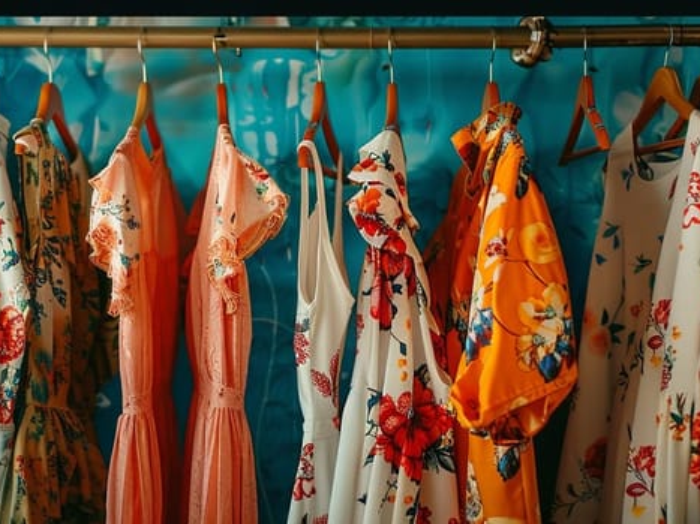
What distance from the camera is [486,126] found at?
4.51 ft

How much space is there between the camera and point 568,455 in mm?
1540

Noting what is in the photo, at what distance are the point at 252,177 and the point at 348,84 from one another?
0.37m

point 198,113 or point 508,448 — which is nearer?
point 508,448

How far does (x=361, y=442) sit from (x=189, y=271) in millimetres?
369

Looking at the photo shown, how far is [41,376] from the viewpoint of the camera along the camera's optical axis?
1356 millimetres

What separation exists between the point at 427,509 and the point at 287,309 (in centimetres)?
43

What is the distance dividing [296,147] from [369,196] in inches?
13.9

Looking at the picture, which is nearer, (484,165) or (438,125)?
(484,165)

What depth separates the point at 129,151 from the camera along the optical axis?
1.34 m

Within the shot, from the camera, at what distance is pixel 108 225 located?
129 cm

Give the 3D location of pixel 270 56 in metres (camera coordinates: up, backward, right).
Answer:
(0.35, -1.64, -0.13)

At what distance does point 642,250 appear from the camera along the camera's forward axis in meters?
1.56

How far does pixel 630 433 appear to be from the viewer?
4.85 ft

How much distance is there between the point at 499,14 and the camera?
0.46 m

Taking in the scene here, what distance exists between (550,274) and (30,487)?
2.50 ft

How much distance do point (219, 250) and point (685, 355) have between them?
63 cm

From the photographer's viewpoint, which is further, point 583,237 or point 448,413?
point 583,237

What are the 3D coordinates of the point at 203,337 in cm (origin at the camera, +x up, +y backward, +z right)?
(-11, -139, -21)

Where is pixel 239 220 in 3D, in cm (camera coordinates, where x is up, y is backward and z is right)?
(6, -132, -15)

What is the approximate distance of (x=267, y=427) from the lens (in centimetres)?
164
